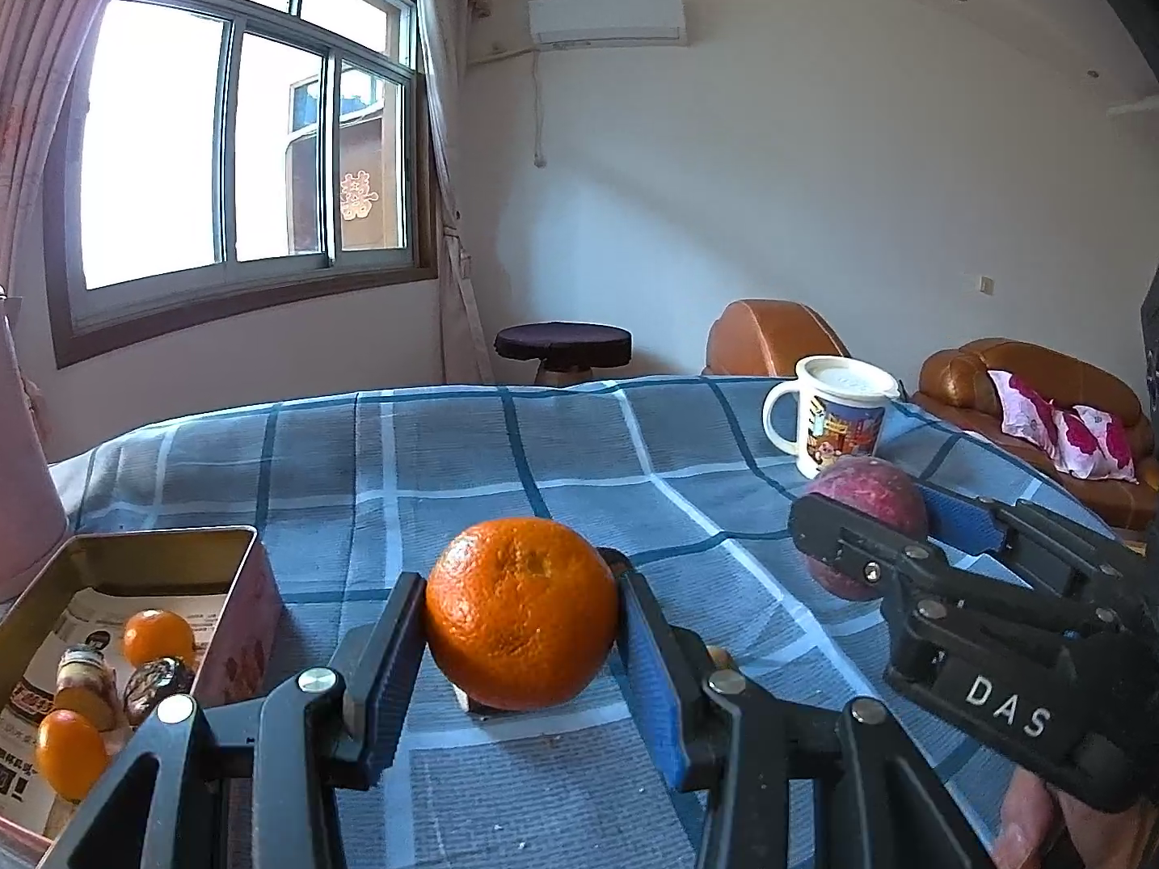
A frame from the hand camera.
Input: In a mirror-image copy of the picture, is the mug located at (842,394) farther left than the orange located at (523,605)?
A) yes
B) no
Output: A) yes
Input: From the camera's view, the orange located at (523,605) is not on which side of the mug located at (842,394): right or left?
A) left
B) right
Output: B) right
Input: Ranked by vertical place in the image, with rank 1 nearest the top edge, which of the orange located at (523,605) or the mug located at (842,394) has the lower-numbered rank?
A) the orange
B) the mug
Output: B) the mug
